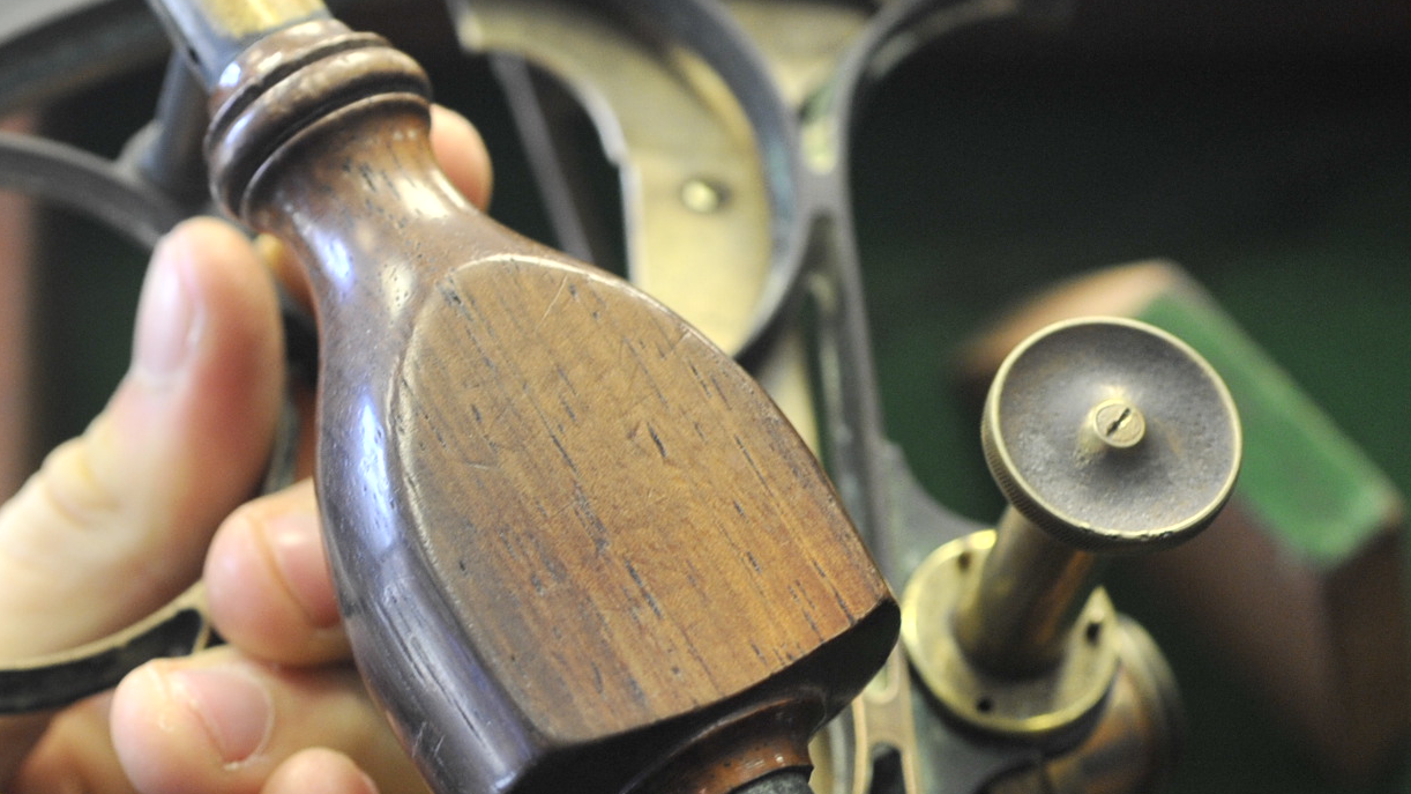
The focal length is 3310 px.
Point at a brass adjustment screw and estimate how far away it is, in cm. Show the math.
Location: (1066, 516)
Edges: (967, 722), (1164, 334)
Size in pixels = sqrt((1164 - 967)^2 + (722 - 334)^2) = 435 px
True size ≈ 4.5 cm
Distance from the camera = focal length * true size / size in pixels = 3310 * 4.5 / 435 = 34.2 cm
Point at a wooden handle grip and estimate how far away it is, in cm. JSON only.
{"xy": [539, 481], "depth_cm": 31.7}
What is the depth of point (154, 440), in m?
0.425
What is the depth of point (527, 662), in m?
0.310
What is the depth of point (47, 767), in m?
0.461
